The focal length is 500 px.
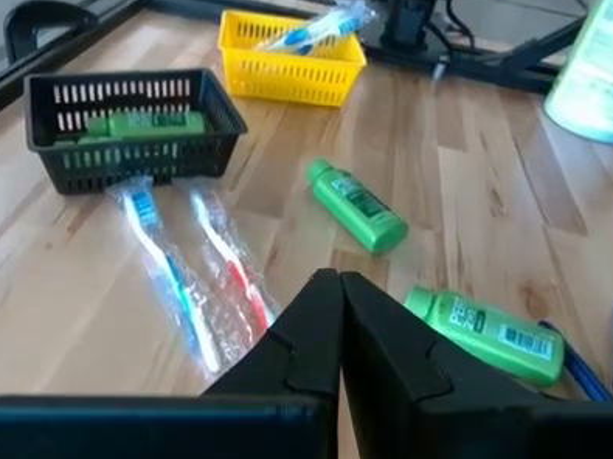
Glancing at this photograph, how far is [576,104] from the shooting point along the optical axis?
58.9 centimetres

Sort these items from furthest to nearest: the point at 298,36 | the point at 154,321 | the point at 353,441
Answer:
the point at 298,36
the point at 154,321
the point at 353,441

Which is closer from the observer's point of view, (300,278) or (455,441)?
(455,441)

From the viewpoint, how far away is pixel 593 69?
562mm

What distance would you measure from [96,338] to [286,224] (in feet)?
0.54

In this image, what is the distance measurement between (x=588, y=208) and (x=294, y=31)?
35.6 cm

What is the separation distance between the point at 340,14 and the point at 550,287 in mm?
379

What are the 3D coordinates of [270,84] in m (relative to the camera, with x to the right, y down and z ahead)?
(-0.038, -0.153, 0.525)

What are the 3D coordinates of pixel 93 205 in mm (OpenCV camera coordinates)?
(-160, -18, 373)

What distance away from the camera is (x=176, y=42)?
0.62 meters

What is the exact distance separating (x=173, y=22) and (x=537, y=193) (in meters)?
0.51

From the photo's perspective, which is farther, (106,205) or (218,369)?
(106,205)

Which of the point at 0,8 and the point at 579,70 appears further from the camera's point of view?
the point at 0,8

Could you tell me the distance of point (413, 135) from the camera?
53.8 cm

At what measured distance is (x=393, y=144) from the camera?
0.52m

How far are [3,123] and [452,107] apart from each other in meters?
0.48

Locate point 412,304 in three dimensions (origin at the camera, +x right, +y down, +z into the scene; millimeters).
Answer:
(68, 49, 331)

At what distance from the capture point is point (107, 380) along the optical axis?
0.891 feet

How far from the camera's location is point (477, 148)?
1.769 feet

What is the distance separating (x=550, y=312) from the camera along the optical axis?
0.37 metres

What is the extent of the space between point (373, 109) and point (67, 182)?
34.0 cm

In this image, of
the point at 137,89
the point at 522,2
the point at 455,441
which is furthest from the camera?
the point at 522,2

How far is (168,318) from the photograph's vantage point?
308 millimetres
